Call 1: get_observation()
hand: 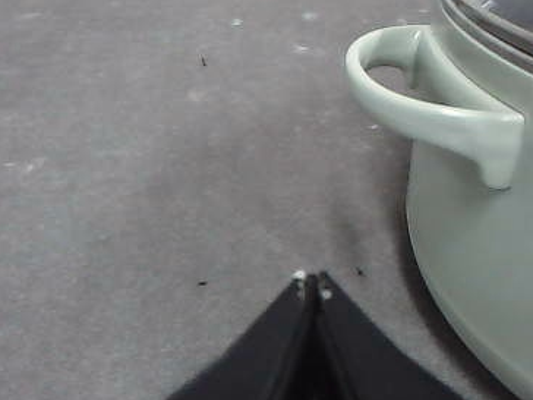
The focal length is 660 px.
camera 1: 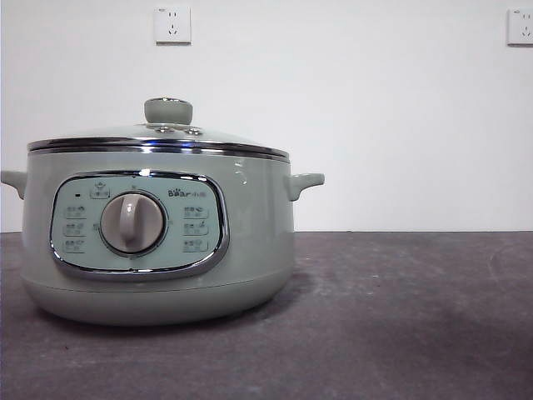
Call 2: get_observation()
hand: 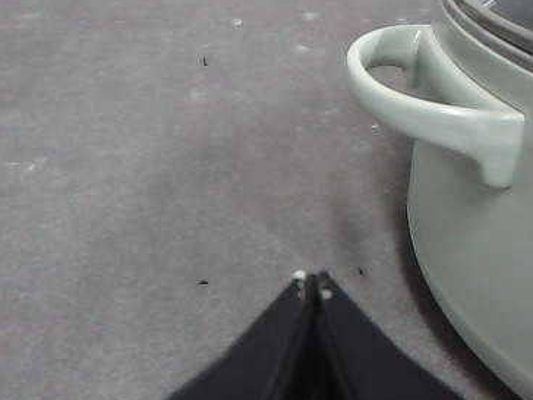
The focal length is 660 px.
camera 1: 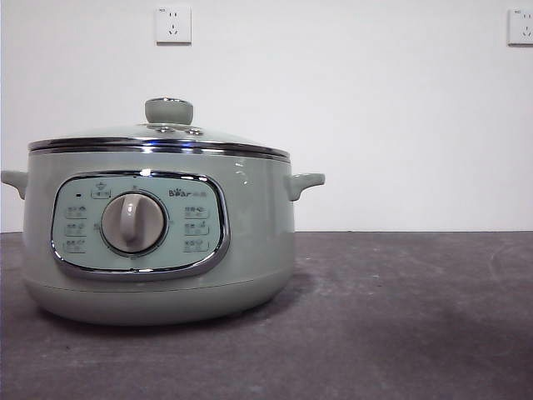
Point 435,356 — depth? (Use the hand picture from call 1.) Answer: 26.2 centimetres
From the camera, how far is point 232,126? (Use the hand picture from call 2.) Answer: 41.8 centimetres
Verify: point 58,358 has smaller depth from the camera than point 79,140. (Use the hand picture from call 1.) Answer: Yes
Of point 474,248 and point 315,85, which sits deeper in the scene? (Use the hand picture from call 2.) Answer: Point 315,85
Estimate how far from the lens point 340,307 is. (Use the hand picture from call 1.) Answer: 11.3 centimetres
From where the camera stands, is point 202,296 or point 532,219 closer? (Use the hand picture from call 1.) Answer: Point 532,219
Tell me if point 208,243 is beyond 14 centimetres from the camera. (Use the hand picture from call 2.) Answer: Yes
